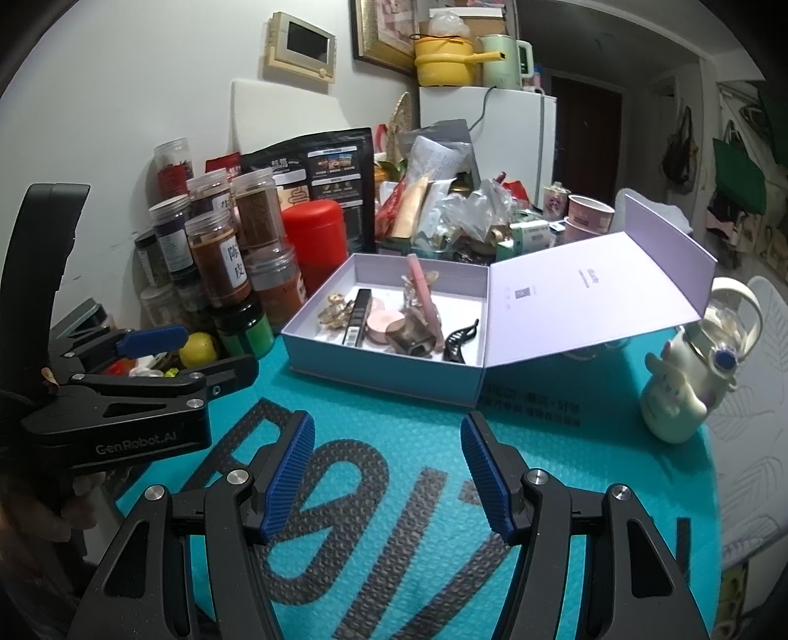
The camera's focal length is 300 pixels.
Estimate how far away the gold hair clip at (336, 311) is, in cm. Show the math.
Actual size ≈ 5.0 cm
Endpoints: (327, 329), (344, 297)
Apparent size = √((344 - 327)² + (329 - 297)²) = 36 px
Distance = focal length · actual size / apparent size = 300 · 5.0 / 36 = 41.7 cm
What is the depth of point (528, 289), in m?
0.33
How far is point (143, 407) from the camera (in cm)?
8.4
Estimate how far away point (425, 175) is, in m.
0.55
